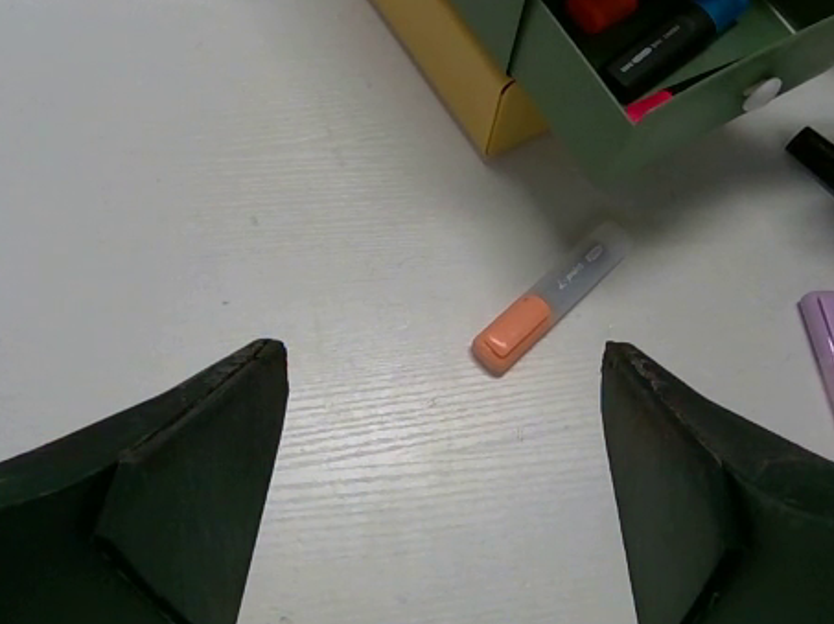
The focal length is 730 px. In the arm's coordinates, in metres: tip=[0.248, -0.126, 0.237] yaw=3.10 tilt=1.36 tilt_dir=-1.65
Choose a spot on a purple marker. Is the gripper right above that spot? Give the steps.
Purple marker: at (825, 315)
Going straight down, the gripper lands at: (380, 523)
Gap right in the image ≈ 0.249 m
Gap up in the image ≈ 0.117 m
Image right, in the arm's axes = (cos(yaw), sin(yaw)) = (cos(3.10), sin(3.10)) = (-0.999, 0.042)
Image up, in the arm's axes = (-sin(yaw), cos(yaw)) = (-0.042, -0.999)
Move = gap right * image right + gap up * image up = 0.249 * (-0.999, 0.042) + 0.117 * (-0.042, -0.999) = (-0.254, -0.106) m
New position = tip + move = (0.248, -0.126) + (-0.254, -0.106) = (-0.006, -0.232) m
Distance to move = sqrt((-0.254)^2 + (-0.106)^2) = 0.275 m
Lined up (within 0.02 m)? 0.275 >= 0.02, so no
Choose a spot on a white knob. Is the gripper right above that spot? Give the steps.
White knob: at (764, 92)
Going straight down, the gripper lands at: (380, 523)
Gap right in the image ≈ 0.175 m
Gap up in the image ≈ 0.194 m
Image right, in the arm's axes = (cos(yaw), sin(yaw)) = (cos(3.10), sin(3.10)) = (-0.999, 0.042)
Image up, in the arm's axes = (-sin(yaw), cos(yaw)) = (-0.042, -0.999)
Move = gap right * image right + gap up * image up = 0.175 * (-0.999, 0.042) + 0.194 * (-0.042, -0.999) = (-0.183, -0.186) m
New position = tip + move = (0.248, -0.126) + (-0.183, -0.186) = (0.065, -0.312) m
Distance to move = sqrt((-0.183)^2 + (-0.186)^2) = 0.261 m
Lined up (within 0.02 m)? 0.261 >= 0.02, so no
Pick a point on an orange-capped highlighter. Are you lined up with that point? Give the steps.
Orange-capped highlighter: at (556, 295)
Going straight down, the gripper lands at: (380, 523)
Gap right in the image ≈ 0.090 m
Gap up in the image ≈ 0.122 m
Image right, in the arm's axes = (cos(yaw), sin(yaw)) = (cos(3.10), sin(3.10)) = (-0.999, 0.042)
Image up, in the arm's axes = (-sin(yaw), cos(yaw)) = (-0.042, -0.999)
Move = gap right * image right + gap up * image up = 0.090 * (-0.999, 0.042) + 0.122 * (-0.042, -0.999) = (-0.095, -0.118) m
New position = tip + move = (0.248, -0.126) + (-0.095, -0.118) = (0.153, -0.244) m
Distance to move = sqrt((-0.095)^2 + (-0.118)^2) = 0.151 m
Lined up (within 0.02 m)? 0.151 >= 0.02, so no
